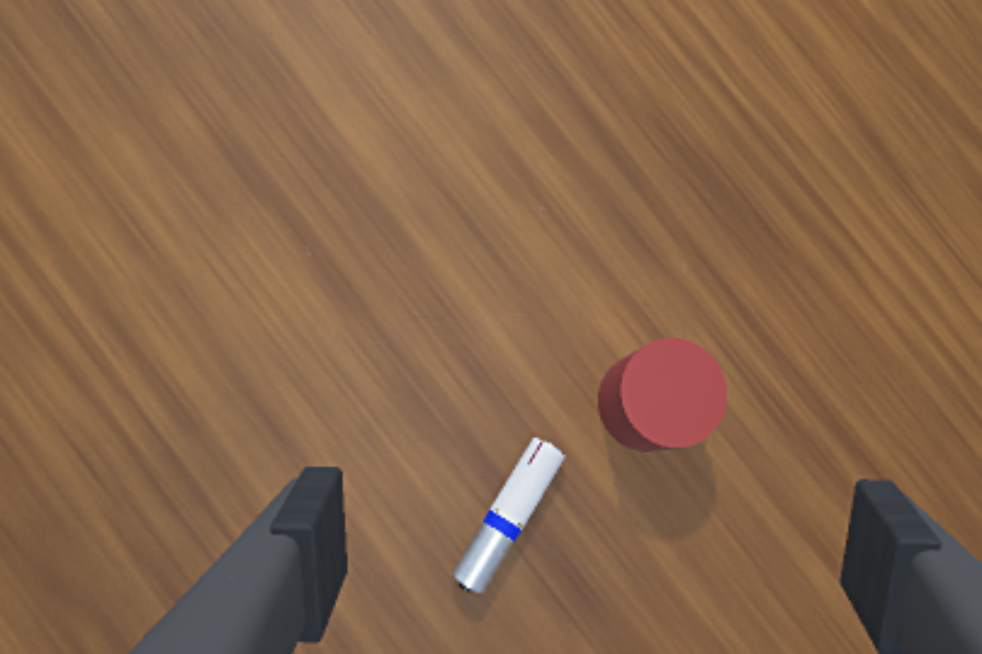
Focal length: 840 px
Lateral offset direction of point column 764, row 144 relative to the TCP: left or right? right
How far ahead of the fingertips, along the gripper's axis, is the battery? 7.9 cm
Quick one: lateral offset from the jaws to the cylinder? 2.3 cm to the right
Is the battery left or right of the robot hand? left
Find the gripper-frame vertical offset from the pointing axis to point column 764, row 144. 4.5 cm up
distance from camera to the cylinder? 22.4 cm
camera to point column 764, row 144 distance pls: 27.3 cm
